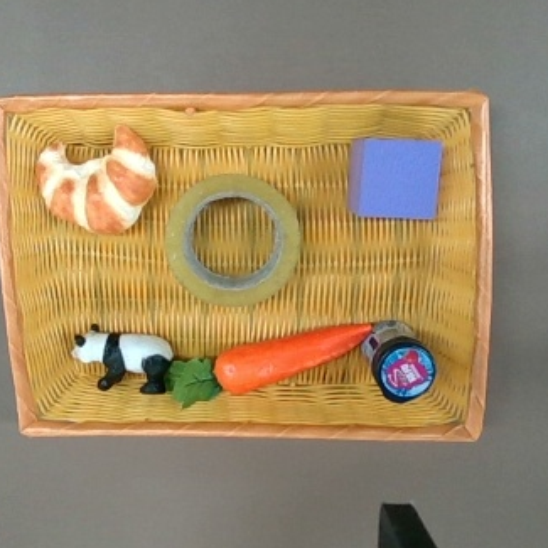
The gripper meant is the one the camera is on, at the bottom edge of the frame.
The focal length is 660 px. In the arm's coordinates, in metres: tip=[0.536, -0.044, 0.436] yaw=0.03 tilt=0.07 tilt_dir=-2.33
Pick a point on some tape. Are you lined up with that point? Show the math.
Tape: at (220, 289)
Where the gripper would land: (238, 305)
Offset right in the picture ~ -0.016 m
Offset up in the picture ~ 0.015 m
Picture right, in the arm's axes = (cos(yaw), sin(yaw)) = (cos(0.03), sin(0.03)) = (1.000, 0.030)
Picture up, in the arm's axes = (-sin(yaw), cos(yaw)) = (-0.030, 1.000)
Move = offset right * picture right + offset up * picture up = -0.016 * (1.000, 0.030) + 0.015 * (-0.030, 1.000) = (-0.016, 0.015) m
New position = tip + move = (0.536, -0.044) + (-0.016, 0.015) = (0.520, -0.029) m
Length of the move = sqrt((-0.016)**2 + 0.015**2) = 0.022 m
Lined up (within 0.02 m)? 0.022 >= 0.02, so no
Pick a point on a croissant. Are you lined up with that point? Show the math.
Croissant: at (100, 194)
Where the gripper would land: (238, 305)
Offset right in the picture ~ -0.112 m
Offset up in the picture ~ 0.096 m
Picture right, in the arm's axes = (cos(yaw), sin(yaw)) = (cos(0.03), sin(0.03)) = (1.000, 0.030)
Picture up, in the arm's axes = (-sin(yaw), cos(yaw)) = (-0.030, 1.000)
Move = offset right * picture right + offset up * picture up = -0.112 * (1.000, 0.030) + 0.096 * (-0.030, 1.000) = (-0.115, 0.093) m
New position = tip + move = (0.536, -0.044) + (-0.115, 0.093) = (0.421, 0.049) m
Length of the move = sqrt((-0.115)**2 + 0.093**2) = 0.148 m
Lined up (within 0.02 m)? 0.148 >= 0.02, so no
